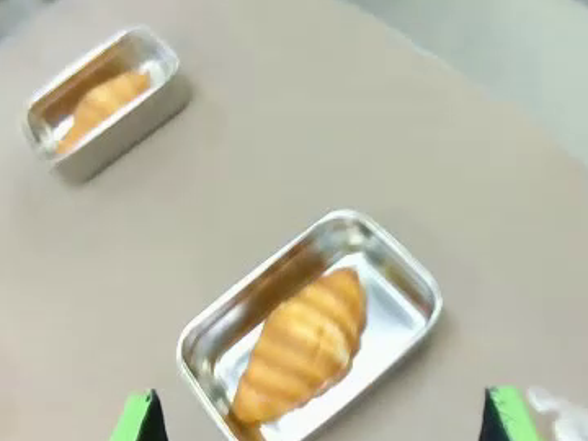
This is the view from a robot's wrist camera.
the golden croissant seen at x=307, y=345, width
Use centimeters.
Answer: 7.1 centimeters
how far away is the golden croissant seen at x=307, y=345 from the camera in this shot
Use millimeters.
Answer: 430 millimeters
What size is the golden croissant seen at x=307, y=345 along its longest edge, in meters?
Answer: 0.124 meters
